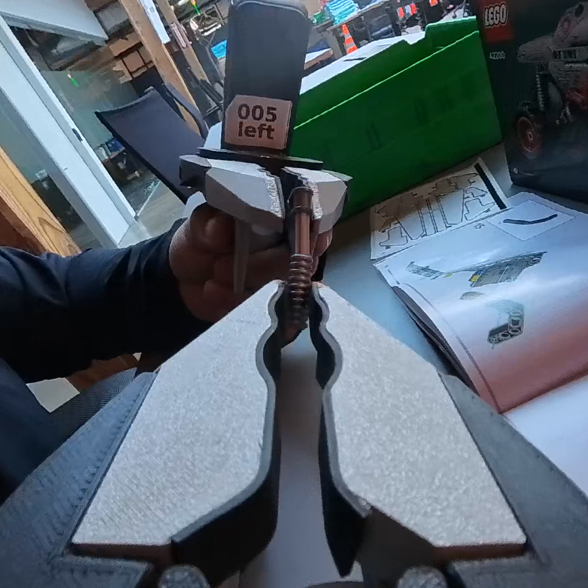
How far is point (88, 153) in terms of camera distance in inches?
196.65

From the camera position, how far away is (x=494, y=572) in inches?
2.28

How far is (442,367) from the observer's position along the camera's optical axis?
0.799ft

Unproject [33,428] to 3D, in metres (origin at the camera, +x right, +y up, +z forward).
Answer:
(-0.185, -0.098, 0.327)

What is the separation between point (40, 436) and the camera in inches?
13.01

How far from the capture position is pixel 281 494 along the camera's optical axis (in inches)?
8.64

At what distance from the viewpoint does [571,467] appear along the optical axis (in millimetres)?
165

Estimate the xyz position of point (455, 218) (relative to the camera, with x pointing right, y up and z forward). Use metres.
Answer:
(0.129, 0.058, 0.375)

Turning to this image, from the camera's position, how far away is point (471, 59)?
0.415 meters

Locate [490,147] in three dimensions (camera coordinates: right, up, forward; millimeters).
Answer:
(192, 138, 460)

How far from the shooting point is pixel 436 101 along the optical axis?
42.9 centimetres

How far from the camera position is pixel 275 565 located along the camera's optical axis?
0.188 m
